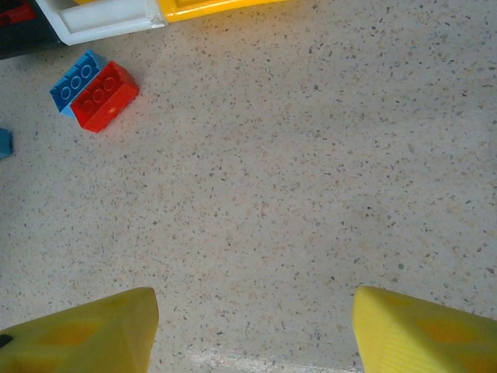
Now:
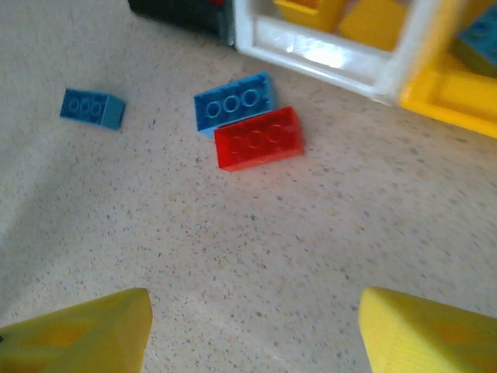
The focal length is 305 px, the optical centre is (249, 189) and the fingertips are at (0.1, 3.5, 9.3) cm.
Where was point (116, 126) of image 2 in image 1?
[9, 152]
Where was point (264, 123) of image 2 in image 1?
[100, 82]
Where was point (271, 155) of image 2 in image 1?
[111, 97]
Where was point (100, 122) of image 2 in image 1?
out of view
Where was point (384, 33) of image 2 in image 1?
out of view
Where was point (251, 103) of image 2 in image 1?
[88, 74]
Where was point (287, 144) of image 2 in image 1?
[118, 85]
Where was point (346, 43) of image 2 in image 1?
out of view
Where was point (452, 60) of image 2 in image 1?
out of view
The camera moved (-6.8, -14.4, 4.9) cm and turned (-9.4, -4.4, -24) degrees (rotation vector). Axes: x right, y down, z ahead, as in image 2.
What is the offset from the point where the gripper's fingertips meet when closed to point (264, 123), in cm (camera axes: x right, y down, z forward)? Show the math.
Match in image 1: (100, 82)
Lens distortion: small
Corrected for the turn = (100, 82) rotated by (9.4, 4.4, 24) degrees = (185, -24)
Shift in y = -24 - 123 = -147 px
Pixels from centre = -24 - 189 = -213 px
Depth = (focal length * move down - pixels from centre * move ahead) / shift = (305 * (-14.4) - (-213) * 4.9) / (-147) = (-4392 - (-1043.7)) / (-147) = -3348.3 / (-147) = 22.8 cm
Right of the camera = (x - centre x) * depth / focal length = (264 - 249) * 22.8 / 305 = 1.1 cm
Down from the camera = (y - centre y) * depth / focal length = (123 - 189) * 22.8 / 305 = -4.9 cm
From the fingertips = (right, down, depth) - fingertips = (1.1, -4.9, 22.8) - (0.1, 3.5, 9.3) = (1.0, -8.4, 13.5) cm
Between the fingers? no
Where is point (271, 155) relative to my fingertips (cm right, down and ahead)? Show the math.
Match in image 1: (111, 97)
Lens distortion: small
Corrected for the turn = (111, 97) rotated by (9.4, 4.4, 24) degrees = (190, -4)
Shift in y = -4 - 155 = -159 px
Pixels from centre = -4 - 189 = -193 px
Depth = (focal length * move down - pixels from centre * move ahead) / shift = (305 * (-14.4) - (-193) * 4.9) / (-159) = (-4392 - (-945.7)) / (-159) = -3446.3 / (-159) = 21.7 cm
Right of the camera = (x - centre x) * depth / focal length = (271 - 249) * 21.7 / 305 = 1.6 cm
Down from the camera = (y - centre y) * depth / focal length = (155 - 189) * 21.7 / 305 = -2.4 cm
From the fingertips = (right, down, depth) - fingertips = (1.6, -2.4, 21.7) - (0.1, 3.5, 9.3) = (1.5, -5.9, 12.4) cm
Between the fingers? no
